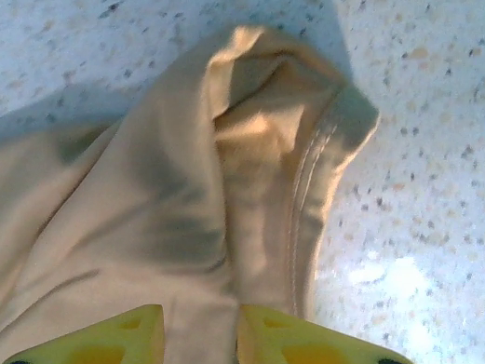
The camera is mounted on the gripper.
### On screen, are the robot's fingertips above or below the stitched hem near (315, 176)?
In the photo, the robot's fingertips are below the stitched hem near (315, 176).

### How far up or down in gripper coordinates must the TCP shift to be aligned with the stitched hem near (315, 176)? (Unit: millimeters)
Move 25mm up.

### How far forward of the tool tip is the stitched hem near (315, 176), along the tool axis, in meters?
It's 0.037m.

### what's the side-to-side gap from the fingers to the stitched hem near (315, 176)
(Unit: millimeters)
Estimate: 36mm right.

